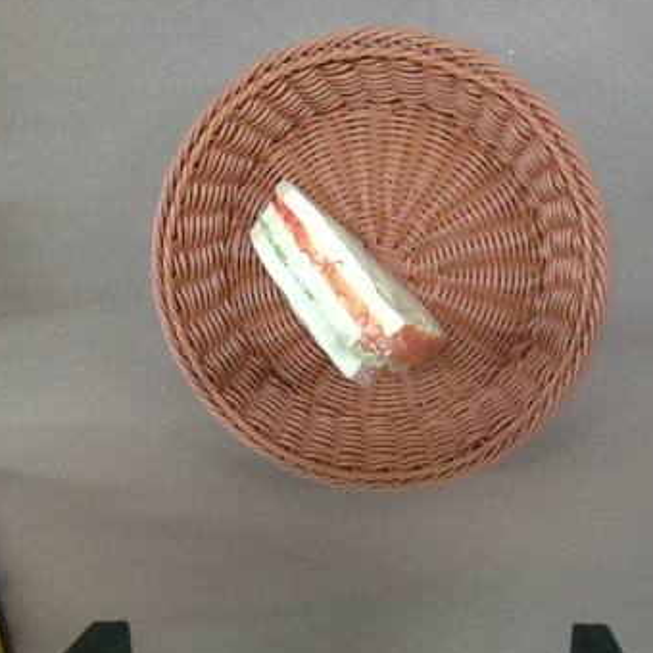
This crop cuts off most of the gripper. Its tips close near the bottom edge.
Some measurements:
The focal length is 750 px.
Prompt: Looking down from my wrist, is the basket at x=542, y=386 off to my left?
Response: no

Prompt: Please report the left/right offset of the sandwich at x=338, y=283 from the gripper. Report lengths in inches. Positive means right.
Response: -1.1

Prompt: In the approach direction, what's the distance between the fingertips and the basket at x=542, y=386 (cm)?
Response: 33.9

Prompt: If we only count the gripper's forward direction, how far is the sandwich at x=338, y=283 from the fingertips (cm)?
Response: 28.7

